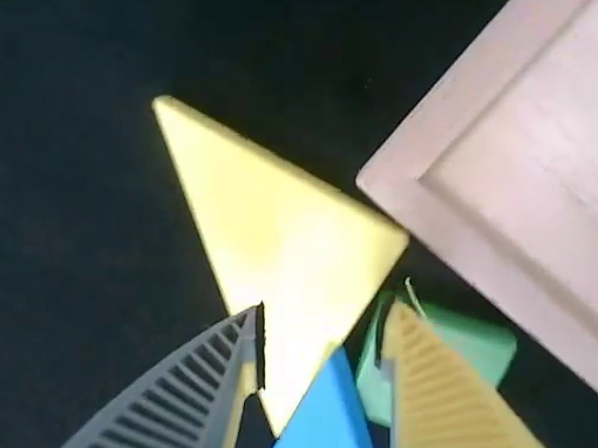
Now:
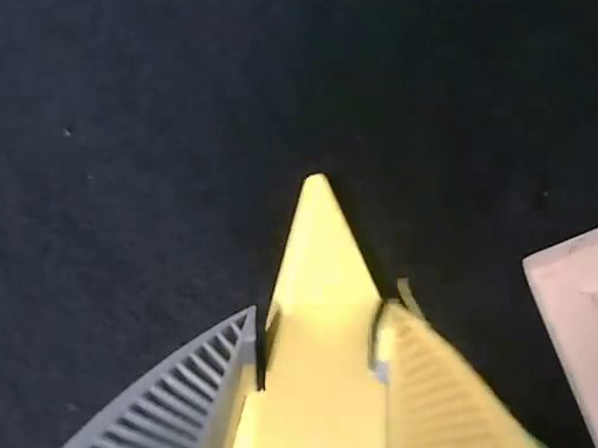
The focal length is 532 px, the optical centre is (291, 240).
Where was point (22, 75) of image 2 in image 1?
out of view
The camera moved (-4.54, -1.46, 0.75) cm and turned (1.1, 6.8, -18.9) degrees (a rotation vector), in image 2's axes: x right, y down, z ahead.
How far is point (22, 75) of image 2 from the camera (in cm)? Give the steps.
In image 1: out of view, so can't triangulate
Depth: about 11.2 cm
